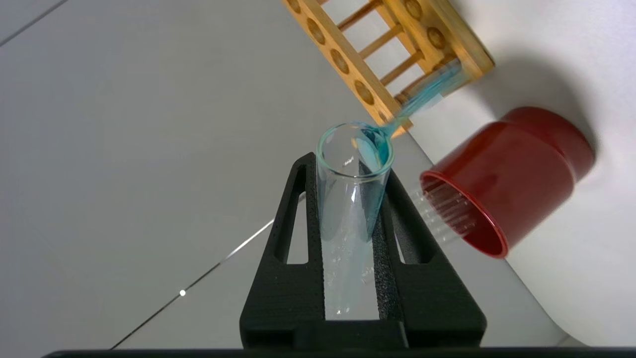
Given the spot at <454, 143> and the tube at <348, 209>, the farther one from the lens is the spot at <454, 143>.
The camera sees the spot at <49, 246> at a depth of 42.5cm.
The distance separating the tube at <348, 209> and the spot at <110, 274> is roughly 45.5cm.
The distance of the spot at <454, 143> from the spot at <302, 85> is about 21.2cm.
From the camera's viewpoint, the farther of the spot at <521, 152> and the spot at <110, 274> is the spot at <110, 274>.
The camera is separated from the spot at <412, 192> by 45.4cm.
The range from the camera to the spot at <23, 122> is 41.8cm.
